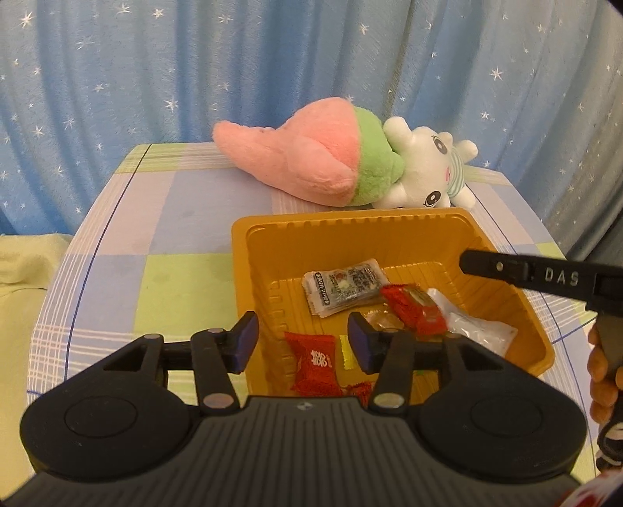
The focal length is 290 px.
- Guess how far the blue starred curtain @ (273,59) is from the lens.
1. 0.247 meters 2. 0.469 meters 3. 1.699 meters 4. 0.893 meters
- 2. 0.469 meters
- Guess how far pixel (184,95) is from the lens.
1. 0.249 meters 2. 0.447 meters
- 2. 0.447 meters
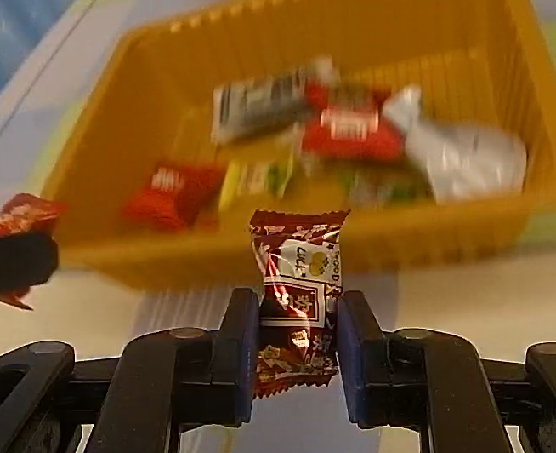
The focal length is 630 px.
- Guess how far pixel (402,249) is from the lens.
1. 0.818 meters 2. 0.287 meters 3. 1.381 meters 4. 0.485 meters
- 2. 0.287 meters
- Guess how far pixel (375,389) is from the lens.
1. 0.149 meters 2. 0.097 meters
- 2. 0.097 meters
